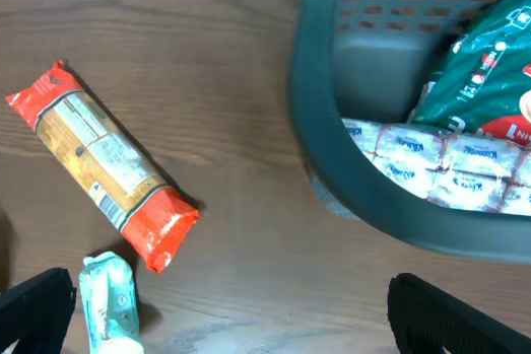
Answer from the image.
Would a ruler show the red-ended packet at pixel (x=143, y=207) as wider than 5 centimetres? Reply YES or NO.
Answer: YES
